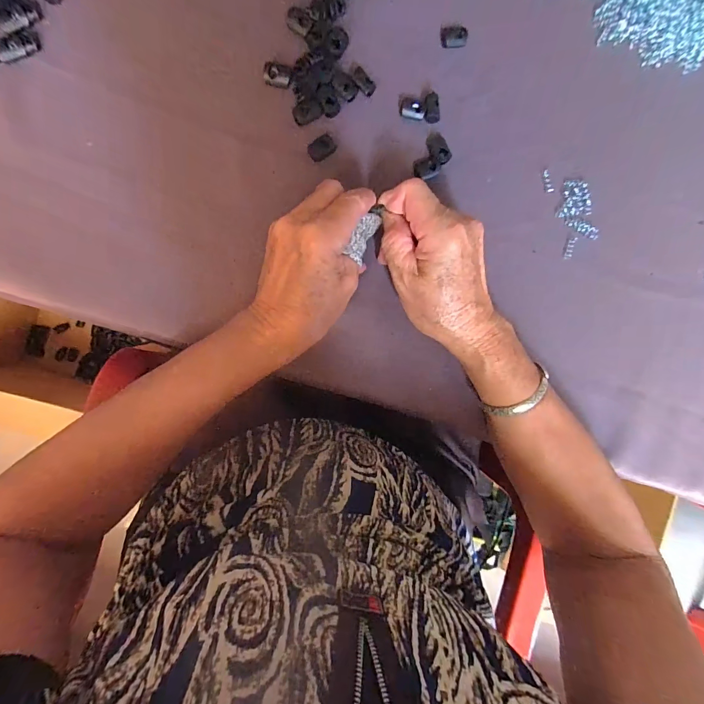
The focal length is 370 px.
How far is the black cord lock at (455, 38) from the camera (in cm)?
30.4
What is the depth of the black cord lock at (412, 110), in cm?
30.2
